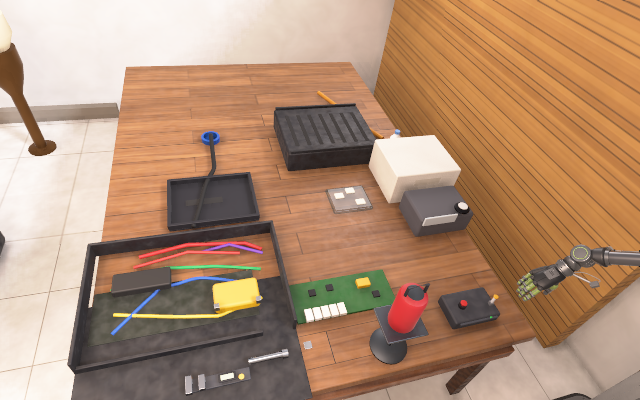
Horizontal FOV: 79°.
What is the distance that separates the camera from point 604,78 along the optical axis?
187.5 cm

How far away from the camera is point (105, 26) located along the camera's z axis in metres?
3.304

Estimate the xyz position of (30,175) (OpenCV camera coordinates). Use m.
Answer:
(-2.226, -0.188, 3.002)

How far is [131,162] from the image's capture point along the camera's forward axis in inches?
83.85

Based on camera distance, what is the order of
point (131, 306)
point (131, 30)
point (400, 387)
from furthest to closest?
point (131, 30), point (400, 387), point (131, 306)

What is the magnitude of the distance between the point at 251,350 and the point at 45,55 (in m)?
3.335

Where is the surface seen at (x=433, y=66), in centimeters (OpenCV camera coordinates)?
(93.7, -110.2, 322.2)

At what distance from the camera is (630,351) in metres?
2.087

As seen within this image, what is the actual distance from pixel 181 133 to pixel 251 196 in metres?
0.700

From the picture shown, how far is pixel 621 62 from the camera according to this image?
5.876 ft

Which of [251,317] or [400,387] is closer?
[251,317]

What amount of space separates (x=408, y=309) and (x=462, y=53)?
2267 millimetres

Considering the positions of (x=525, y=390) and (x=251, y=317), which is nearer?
(x=251, y=317)

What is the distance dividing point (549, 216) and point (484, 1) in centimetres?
146.3

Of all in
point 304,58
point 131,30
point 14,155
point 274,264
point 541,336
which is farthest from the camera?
point 304,58

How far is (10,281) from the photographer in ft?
7.761

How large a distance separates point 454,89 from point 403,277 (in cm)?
182.2

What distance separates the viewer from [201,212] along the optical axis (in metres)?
1.910

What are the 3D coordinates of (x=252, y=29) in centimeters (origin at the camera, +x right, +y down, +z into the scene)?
(-63.0, -159.2, 364.4)

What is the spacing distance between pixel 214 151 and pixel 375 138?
94.1 centimetres

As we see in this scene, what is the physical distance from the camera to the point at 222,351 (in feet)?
4.746

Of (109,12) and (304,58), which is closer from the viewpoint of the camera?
(109,12)

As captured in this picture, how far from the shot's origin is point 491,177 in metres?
2.707
